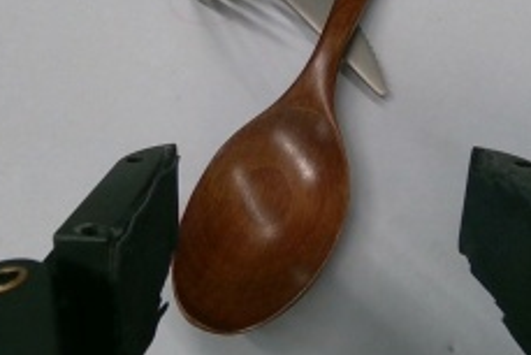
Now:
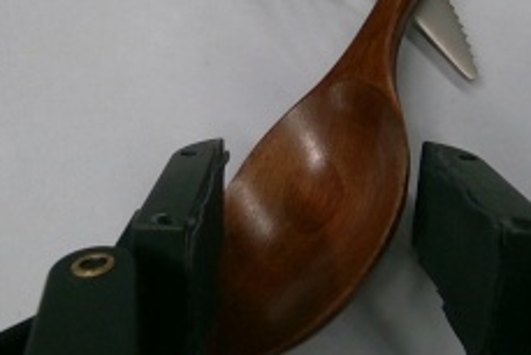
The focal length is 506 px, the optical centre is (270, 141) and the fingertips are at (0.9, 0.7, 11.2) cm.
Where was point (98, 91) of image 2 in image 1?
[92, 125]
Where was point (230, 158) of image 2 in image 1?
[180, 164]
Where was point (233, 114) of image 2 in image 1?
[199, 136]
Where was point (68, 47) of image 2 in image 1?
[68, 92]
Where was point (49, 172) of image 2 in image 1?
[55, 191]
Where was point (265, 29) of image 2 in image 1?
[223, 67]
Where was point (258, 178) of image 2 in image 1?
[215, 180]
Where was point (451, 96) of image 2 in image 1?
[370, 109]
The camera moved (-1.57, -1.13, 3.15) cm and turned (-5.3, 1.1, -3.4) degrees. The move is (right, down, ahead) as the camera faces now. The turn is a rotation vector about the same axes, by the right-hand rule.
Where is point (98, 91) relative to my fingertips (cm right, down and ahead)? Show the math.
Match in image 1: (92, 125)
Lens distortion: small
Corrected for the turn = (92, 125) rotated by (5.3, -1.1, 3.4) degrees = (82, 67)
Disparity in y = 67 - 91 = -24 px
Pixels from centre = 67 - 141 = -74 px
Depth = (focal length * move down - pixels from centre * move ahead) / disparity = (506 * (-1.13) - (-74) * 3.15) / (-24) = (-571.78 - (-233.1)) / (-24) = -338.68 / (-24) = 14.1 cm
Right of the camera = (x - centre x) * depth / focal length = (98 - 270) * 14.1 / 506 = -4.8 cm
Down from the camera = (y - centre y) * depth / focal length = (91 - 141) * 14.1 / 506 = -1.4 cm
Offset = (right, down, depth) - fingertips = (-4.8, -1.4, 14.1) - (0.9, 0.7, 11.2) = (-5.7, -2.1, 2.9) cm
Between the fingers? no
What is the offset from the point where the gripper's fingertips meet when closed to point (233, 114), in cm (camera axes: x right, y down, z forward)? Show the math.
Match in image 1: (199, 136)
Lens distortion: small
Corrected for the turn = (199, 136) rotated by (5.3, -1.1, 3.4) degrees = (190, 84)
Disparity in x = 190 - 233 = -43 px
Pixels from centre = 190 - 270 = -80 px
Depth = (focal length * move right - pixels from centre * move ahead) / disparity = (506 * (-1.57) - (-80) * 3.15) / (-43) = (-794.42 - (-252)) / (-43) = -542.42 / (-43) = 12.6 cm
Right of the camera = (x - centre x) * depth / focal length = (233 - 270) * 12.6 / 506 = -0.9 cm
Down from the camera = (y - centre y) * depth / focal length = (114 - 141) * 12.6 / 506 = -0.7 cm
Offset = (right, down, depth) - fingertips = (-0.9, -0.7, 12.6) - (0.9, 0.7, 11.2) = (-1.8, -1.4, 1.4) cm
Between the fingers? no
